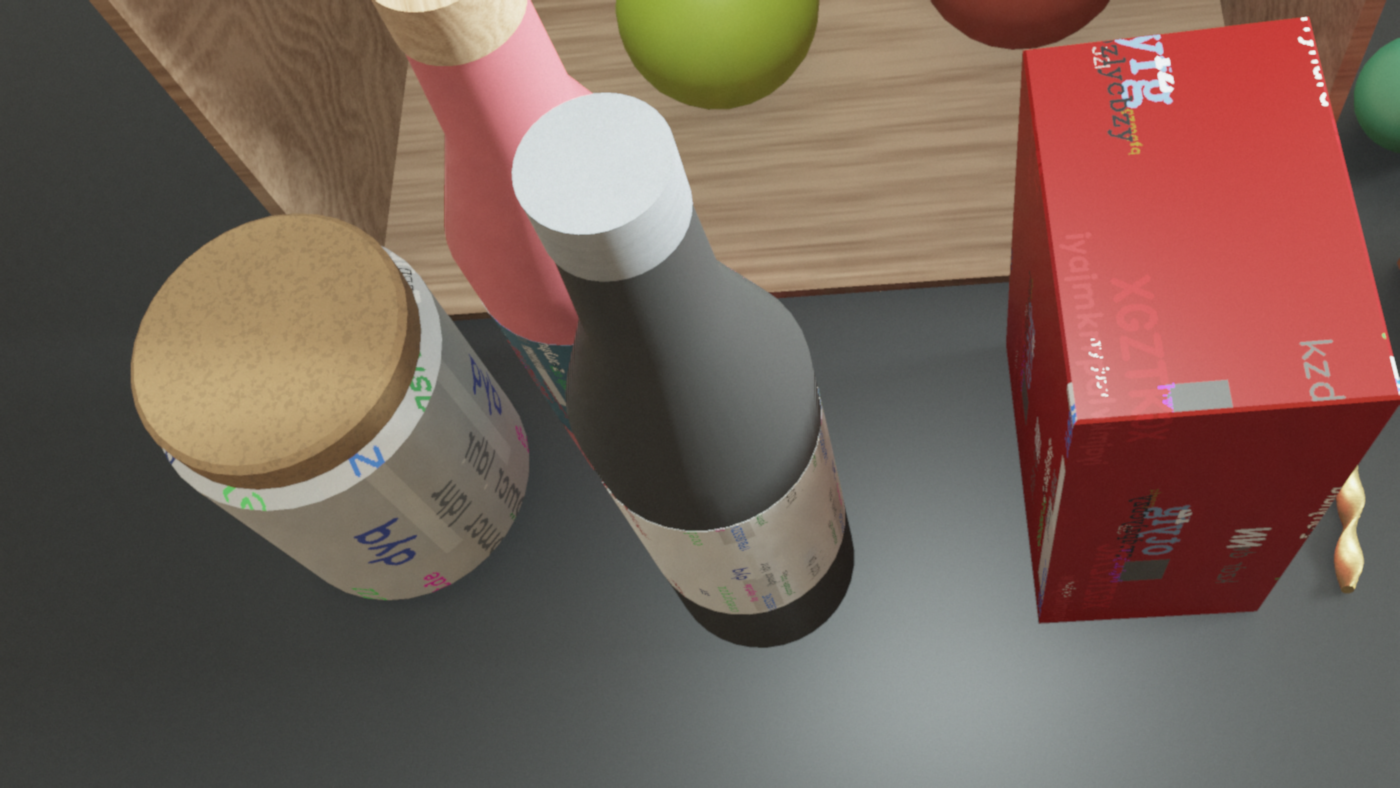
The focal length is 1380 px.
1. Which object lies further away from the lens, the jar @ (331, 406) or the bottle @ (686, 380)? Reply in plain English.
As for the jar @ (331, 406) and the bottle @ (686, 380), the farther away is the jar.
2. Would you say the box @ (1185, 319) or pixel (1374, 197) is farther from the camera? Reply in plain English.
Between the box @ (1185, 319) and pixel (1374, 197), the one lying at greater depth is pixel (1374, 197).
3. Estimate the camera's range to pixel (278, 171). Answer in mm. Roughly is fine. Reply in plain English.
The photo places pixel (278, 171) at a depth of 442mm.
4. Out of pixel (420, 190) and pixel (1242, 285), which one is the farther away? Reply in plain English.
Out of pixel (420, 190) and pixel (1242, 285), the one further from the camera is pixel (420, 190).
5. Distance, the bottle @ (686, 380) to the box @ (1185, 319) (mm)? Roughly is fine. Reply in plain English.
The distance separating the bottle @ (686, 380) and the box @ (1185, 319) is roughly 106mm.
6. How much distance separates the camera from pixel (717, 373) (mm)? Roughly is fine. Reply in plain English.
Pixel (717, 373) sits 295mm from the camera.
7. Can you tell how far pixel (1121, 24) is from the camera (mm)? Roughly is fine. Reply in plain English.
In camera coordinates, pixel (1121, 24) has a depth of 510mm.
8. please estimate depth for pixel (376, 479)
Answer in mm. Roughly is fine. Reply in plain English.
In camera coordinates, pixel (376, 479) has a depth of 388mm.
